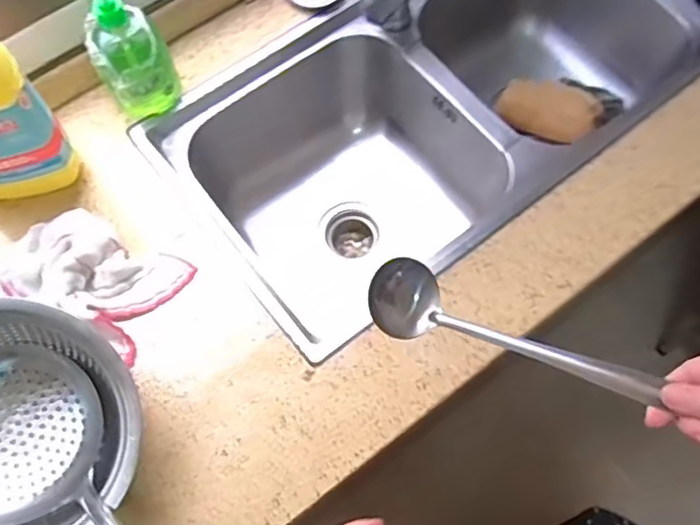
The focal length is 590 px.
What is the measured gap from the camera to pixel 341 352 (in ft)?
2.09

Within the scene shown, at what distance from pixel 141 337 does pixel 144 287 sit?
0.06 m

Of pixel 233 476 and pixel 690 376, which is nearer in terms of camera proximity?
pixel 690 376

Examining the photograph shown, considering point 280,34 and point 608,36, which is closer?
point 280,34

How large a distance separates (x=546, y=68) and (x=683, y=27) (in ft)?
0.80

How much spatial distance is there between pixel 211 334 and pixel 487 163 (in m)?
0.42

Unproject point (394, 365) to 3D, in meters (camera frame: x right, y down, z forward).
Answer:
(0.049, 0.114, 0.626)

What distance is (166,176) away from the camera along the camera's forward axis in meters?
0.77

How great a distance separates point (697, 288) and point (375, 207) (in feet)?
4.02

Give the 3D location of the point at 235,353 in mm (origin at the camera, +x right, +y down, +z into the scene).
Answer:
(-124, 103, 644)

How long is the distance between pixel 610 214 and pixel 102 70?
2.020ft

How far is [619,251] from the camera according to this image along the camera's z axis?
0.67m

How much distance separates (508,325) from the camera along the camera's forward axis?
2.092 feet

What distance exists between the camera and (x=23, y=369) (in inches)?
23.74

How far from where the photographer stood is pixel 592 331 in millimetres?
1889

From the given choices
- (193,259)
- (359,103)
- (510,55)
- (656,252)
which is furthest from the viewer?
(656,252)

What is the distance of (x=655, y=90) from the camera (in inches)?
37.56

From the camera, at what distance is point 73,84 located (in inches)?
31.28

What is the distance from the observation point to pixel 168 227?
28.66 inches

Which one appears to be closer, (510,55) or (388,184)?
(388,184)

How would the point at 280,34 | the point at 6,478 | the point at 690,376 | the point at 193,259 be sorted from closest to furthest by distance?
the point at 690,376, the point at 6,478, the point at 193,259, the point at 280,34

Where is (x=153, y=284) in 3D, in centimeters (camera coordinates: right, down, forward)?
(-22.1, 2.9, 67.9)

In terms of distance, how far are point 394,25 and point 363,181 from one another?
222 millimetres
